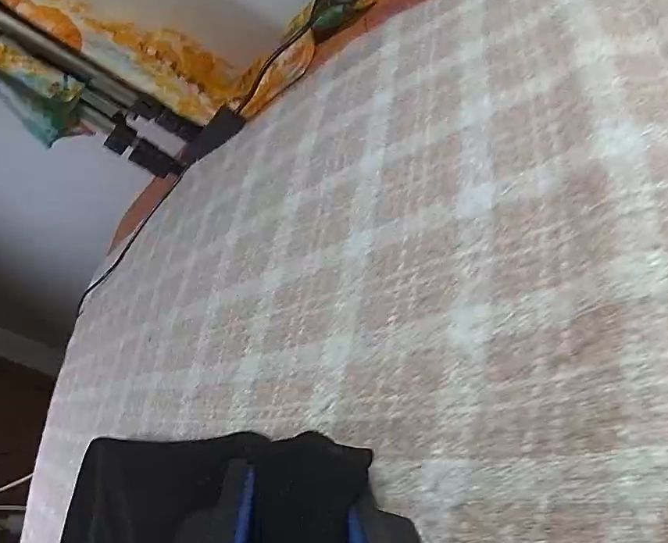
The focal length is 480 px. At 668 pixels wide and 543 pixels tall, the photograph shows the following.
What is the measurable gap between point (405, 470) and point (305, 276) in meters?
0.094

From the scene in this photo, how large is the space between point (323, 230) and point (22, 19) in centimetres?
30.2

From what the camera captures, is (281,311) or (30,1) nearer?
(281,311)

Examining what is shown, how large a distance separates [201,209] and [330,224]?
0.154 meters

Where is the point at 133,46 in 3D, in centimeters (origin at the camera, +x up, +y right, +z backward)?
(18.0, -14.7, -32.0)

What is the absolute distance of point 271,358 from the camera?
0.183m

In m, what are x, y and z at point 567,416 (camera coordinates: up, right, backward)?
(-0.030, 0.053, -0.095)

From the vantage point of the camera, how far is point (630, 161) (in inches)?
4.35

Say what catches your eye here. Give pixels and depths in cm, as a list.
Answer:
- garment [284, 509]: 12.9 cm
- blanket [597, 196]: 11.4 cm

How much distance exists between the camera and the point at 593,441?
0.088 meters

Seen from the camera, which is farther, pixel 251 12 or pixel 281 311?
pixel 251 12

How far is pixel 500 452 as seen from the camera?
10.3 centimetres

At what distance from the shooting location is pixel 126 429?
0.258 meters

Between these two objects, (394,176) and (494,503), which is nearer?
(494,503)

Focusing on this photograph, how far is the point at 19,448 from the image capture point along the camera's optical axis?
123.4 centimetres

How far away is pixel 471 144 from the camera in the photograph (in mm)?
157

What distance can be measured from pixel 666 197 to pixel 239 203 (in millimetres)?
222

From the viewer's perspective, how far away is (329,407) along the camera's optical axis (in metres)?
0.148
